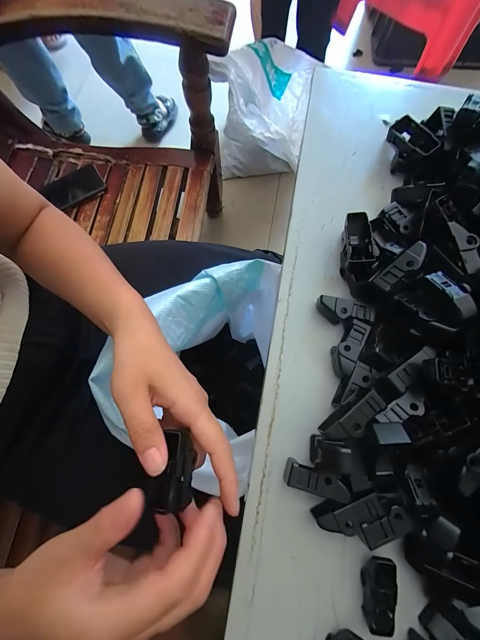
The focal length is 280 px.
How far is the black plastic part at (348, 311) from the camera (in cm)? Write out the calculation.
Opposite edges: (316, 307), (374, 317)
Real size ≈ 5.3 cm
Size in pixels = sqrt((374 - 316)^2 + (317 - 307)^2) = 59 px
Depth = focal length * real size / size in pixels = 280 * 5.3 / 59 = 25.2 cm
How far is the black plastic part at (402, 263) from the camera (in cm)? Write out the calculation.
Opposite edges: (376, 285), (426, 245)
Real size ≈ 5.2 cm
Size in pixels = sqrt((426 - 376)^2 + (285 - 245)^2) = 64 px
Depth = focal length * real size / size in pixels = 280 * 5.2 / 64 = 22.8 cm
